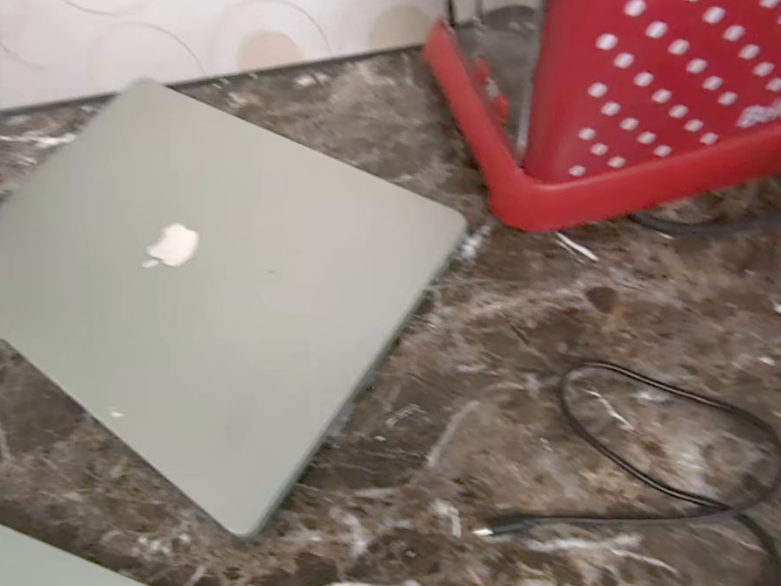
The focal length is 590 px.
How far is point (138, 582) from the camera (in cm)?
28.7
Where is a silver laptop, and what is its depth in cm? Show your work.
Pixel: (201, 271)
Edges: (87, 409), (300, 145)
Apparent size = √((300 − 87)² + (409 − 145)²) = 339 px
Actual size ≈ 20.8 cm
Depth = focal length × actual size / apparent size = 590 × 20.8 / 339 = 36.2 cm
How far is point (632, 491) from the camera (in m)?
0.269
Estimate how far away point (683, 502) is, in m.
0.262
